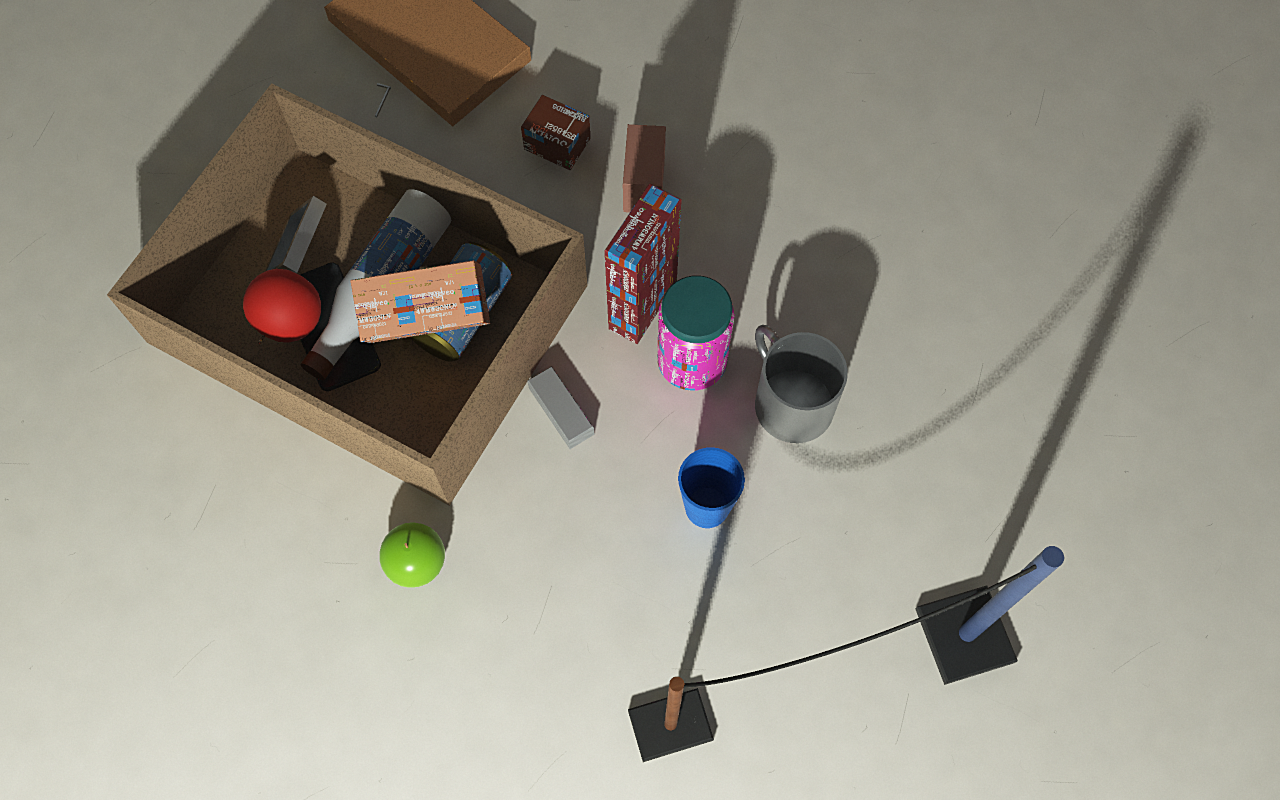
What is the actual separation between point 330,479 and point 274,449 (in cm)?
7.3

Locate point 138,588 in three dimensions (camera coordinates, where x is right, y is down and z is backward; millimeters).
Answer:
(-524, 197, -1364)

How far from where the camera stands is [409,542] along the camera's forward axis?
4.326 feet

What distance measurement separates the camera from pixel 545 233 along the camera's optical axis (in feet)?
4.63

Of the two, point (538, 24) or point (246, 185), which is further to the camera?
point (538, 24)

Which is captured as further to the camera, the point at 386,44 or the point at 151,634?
the point at 386,44

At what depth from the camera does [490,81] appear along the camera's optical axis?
61.86 inches

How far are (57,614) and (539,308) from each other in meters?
0.59

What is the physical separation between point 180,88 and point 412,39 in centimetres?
29.1

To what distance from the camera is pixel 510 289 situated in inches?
58.69

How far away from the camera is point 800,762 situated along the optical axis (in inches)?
51.09

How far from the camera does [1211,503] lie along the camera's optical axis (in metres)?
1.40

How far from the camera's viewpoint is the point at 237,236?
1517mm

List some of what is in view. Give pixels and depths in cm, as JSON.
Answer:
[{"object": "box", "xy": [642, 262], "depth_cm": 130.6}]

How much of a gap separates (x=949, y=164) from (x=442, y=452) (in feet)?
2.32

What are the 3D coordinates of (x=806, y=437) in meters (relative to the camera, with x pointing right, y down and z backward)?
(0.180, 0.041, -1.410)

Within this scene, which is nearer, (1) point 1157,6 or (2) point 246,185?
(2) point 246,185

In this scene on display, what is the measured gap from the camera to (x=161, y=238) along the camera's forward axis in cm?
138.6
